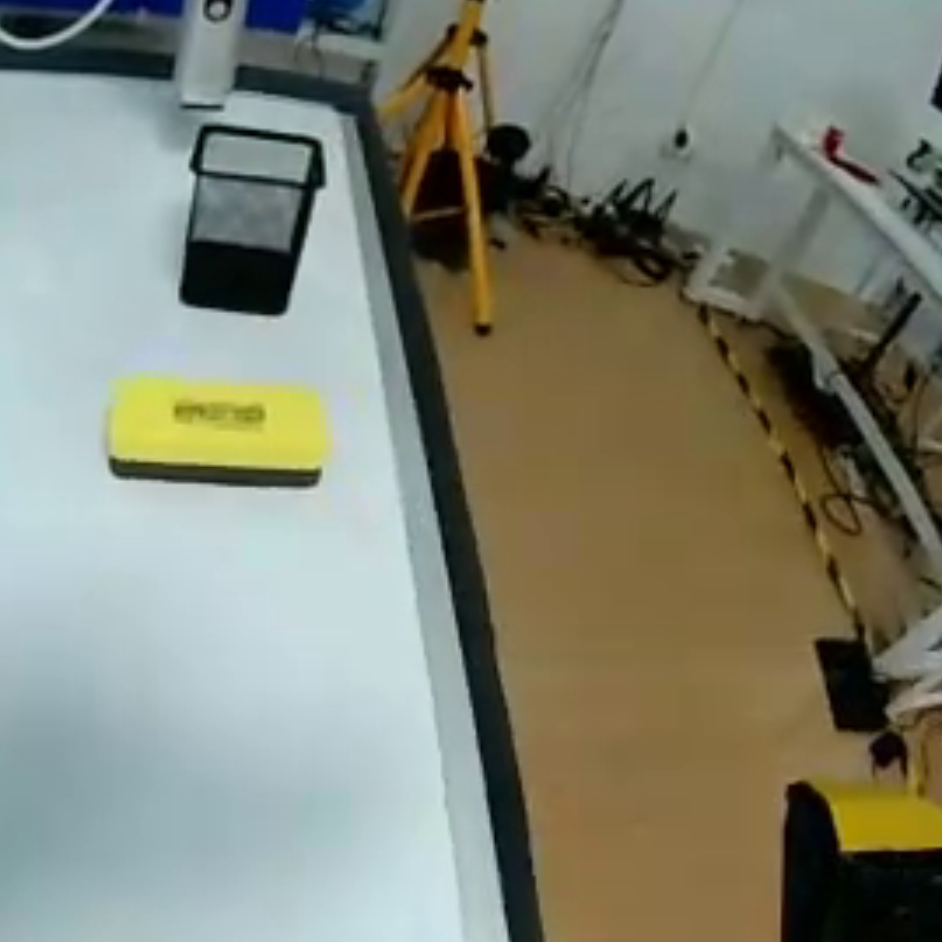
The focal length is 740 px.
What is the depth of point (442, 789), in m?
0.29
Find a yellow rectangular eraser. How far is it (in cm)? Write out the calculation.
Location: (169, 428)
Opposite edges: (109, 424), (325, 440)
Size in pixels = sqrt((325 - 109)**2 + (440 - 424)**2) = 217 px
Real size ~ 10.7 cm
Depth = focal length * real size / size in pixels = 740 * 10.7 / 217 = 36.5 cm
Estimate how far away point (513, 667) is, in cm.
126.9
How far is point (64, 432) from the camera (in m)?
0.36
